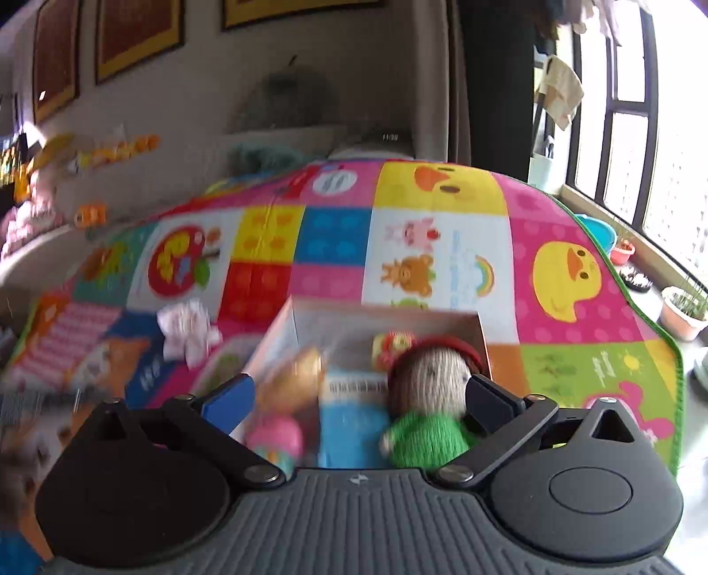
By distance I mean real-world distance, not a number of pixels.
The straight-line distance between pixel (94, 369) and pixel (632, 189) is 3067 mm.
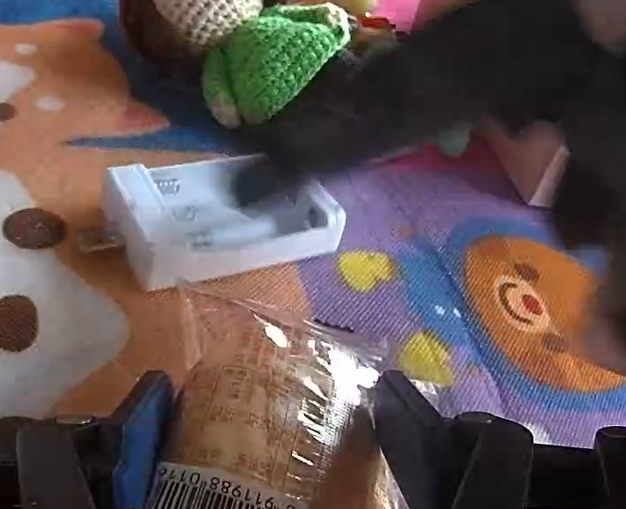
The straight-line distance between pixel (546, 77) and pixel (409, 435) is 70 mm.
